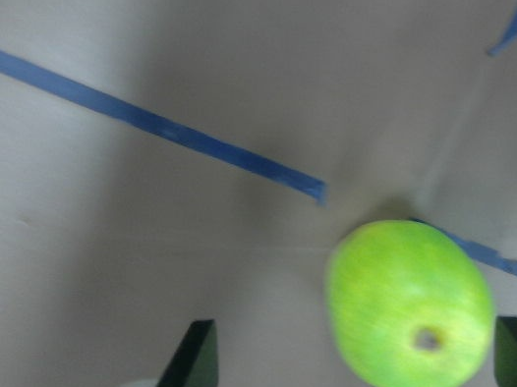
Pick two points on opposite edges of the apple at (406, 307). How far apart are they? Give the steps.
Actual span ≈ 7.6 cm
Endpoints: (328, 307), (493, 307)
Span in pixels = 493 - 328 = 165 px
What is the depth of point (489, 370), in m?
0.285
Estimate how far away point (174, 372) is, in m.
0.115
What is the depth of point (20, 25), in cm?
20.6
